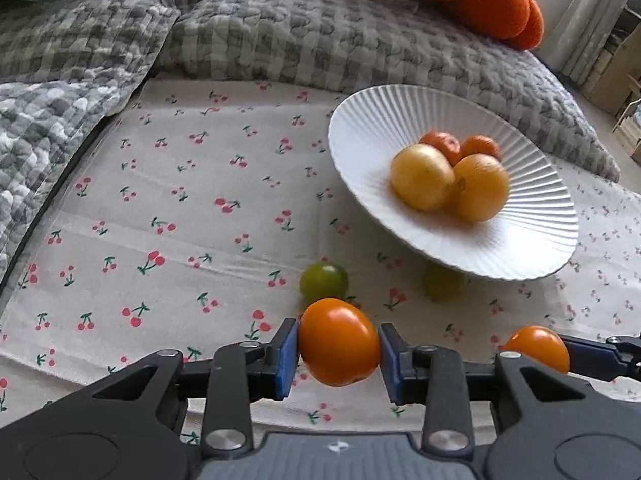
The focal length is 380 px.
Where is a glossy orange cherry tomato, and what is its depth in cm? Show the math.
Pixel: (338, 342)
Edge pixels: (339, 299), (339, 387)
Apparent size = 387 - 299 = 88 px
Actual size: about 3.3 cm
Depth = focal length * actual size / apparent size = 380 * 3.3 / 88 = 14.2 cm
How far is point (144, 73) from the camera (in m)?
0.27
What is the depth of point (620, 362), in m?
0.13
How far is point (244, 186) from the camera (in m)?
0.26
